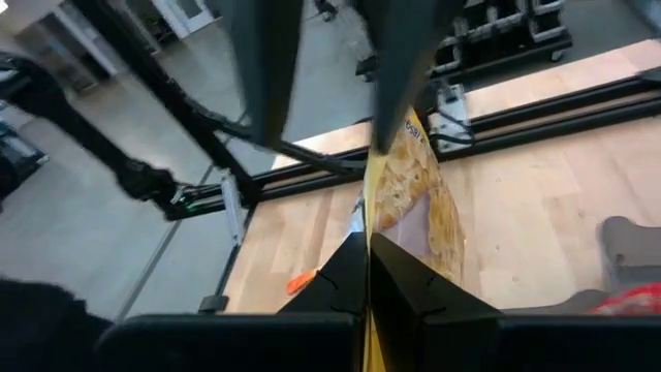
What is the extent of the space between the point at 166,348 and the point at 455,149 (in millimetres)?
565

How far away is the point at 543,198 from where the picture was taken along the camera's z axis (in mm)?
443

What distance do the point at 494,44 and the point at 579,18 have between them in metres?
0.63

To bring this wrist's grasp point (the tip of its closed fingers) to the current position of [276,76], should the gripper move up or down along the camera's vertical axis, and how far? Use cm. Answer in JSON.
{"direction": "up", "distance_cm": 5.4}

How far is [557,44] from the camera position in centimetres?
184.6

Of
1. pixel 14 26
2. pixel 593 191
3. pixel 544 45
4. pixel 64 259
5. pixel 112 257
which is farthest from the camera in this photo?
pixel 14 26

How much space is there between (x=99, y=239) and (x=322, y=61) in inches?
104.53

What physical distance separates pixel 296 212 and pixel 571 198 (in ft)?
1.44

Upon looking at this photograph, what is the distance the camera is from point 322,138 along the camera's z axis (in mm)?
778

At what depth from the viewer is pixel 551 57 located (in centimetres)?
180.6

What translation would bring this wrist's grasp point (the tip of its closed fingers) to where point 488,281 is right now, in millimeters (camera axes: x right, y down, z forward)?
(178, 94, 293)

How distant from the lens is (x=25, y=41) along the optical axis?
4388 millimetres

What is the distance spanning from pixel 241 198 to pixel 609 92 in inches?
26.07

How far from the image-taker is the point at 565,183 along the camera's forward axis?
0.45 metres

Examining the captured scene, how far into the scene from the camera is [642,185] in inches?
15.70

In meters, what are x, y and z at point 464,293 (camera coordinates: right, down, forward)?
(0.026, 0.021, 0.065)

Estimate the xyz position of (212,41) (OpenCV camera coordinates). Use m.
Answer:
(-1.879, -2.294, 5.197)

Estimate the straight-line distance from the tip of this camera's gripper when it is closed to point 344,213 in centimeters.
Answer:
48.0

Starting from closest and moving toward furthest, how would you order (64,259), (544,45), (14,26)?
(544,45)
(64,259)
(14,26)

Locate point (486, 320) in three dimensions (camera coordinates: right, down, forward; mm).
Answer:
(18, 15, 38)

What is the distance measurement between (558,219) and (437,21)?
42.5 cm

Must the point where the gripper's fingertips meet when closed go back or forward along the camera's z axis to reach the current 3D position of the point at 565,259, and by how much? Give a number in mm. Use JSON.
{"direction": "forward", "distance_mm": 271}

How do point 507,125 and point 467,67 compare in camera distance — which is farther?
point 467,67

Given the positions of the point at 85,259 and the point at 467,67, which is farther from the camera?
the point at 85,259

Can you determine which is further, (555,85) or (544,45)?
(544,45)

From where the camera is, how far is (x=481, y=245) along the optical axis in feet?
1.44

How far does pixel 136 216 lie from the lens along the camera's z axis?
288.4cm
